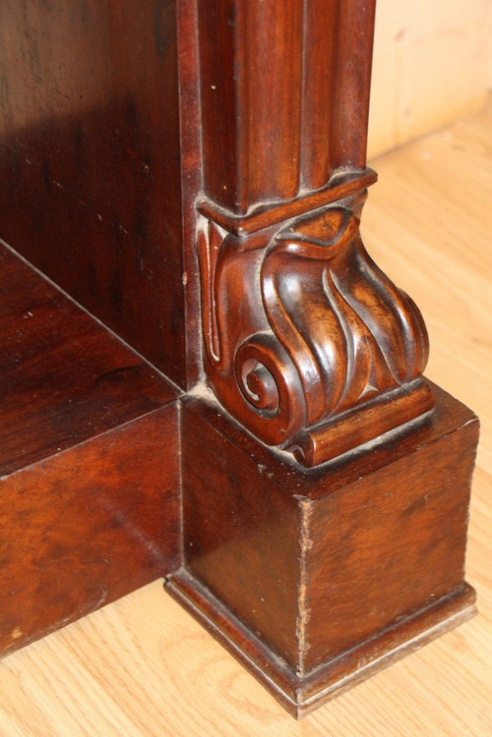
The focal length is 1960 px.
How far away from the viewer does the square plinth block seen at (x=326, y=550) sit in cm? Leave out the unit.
82.9

